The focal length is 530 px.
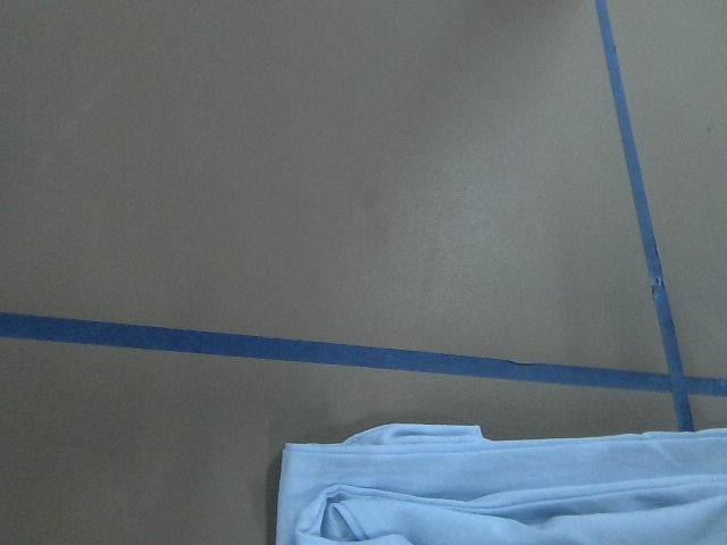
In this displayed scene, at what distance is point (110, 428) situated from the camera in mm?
210

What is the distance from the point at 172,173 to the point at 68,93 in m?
0.065

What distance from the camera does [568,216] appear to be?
31.4cm

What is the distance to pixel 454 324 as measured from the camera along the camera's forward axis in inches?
10.56

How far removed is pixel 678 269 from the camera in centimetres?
32.2

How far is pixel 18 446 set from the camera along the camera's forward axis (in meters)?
0.200

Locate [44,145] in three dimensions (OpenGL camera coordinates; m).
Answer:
(-0.150, 0.061, -0.248)

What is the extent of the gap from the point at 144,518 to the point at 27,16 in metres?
0.252

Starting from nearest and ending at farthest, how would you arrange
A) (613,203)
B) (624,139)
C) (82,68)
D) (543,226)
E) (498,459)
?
(498,459) → (82,68) → (543,226) → (613,203) → (624,139)

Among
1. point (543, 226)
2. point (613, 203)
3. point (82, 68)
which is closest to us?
point (82, 68)

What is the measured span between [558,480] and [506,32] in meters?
0.284

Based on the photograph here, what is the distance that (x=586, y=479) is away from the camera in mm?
245

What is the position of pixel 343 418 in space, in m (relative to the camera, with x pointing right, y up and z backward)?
(-0.009, -0.064, -0.237)

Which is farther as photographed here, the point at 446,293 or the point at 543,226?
the point at 543,226

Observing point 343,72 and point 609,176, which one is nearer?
point 343,72

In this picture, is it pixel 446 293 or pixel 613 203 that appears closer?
pixel 446 293

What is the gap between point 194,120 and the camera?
0.897 feet

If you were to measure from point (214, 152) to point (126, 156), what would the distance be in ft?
0.135

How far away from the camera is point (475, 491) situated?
229mm

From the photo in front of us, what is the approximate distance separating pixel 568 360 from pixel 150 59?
27.2 cm

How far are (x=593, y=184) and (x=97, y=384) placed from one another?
0.964 feet

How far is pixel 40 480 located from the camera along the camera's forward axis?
19.8cm

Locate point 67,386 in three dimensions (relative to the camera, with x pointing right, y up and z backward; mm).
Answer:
(-119, -45, -211)
